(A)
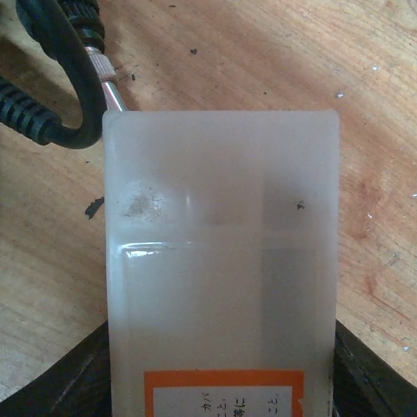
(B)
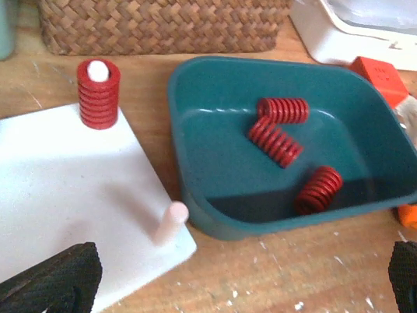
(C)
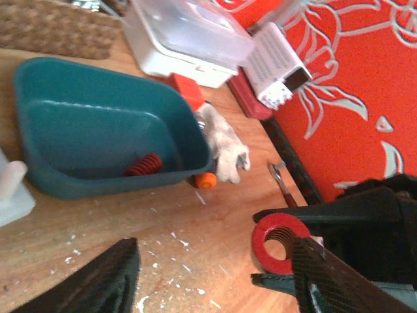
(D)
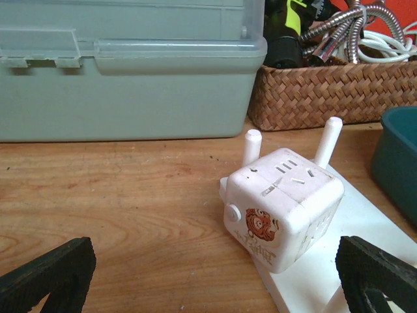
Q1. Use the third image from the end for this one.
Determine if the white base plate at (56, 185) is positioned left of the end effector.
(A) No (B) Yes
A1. (B) Yes

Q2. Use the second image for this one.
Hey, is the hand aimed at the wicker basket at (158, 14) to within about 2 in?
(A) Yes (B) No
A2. (B) No

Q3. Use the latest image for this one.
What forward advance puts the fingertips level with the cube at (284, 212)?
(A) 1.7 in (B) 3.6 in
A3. (A) 1.7 in

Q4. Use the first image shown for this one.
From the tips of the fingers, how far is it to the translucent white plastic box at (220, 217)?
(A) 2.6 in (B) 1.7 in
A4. (B) 1.7 in

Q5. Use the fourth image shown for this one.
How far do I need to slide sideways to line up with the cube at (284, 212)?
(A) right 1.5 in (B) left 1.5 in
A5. (A) right 1.5 in

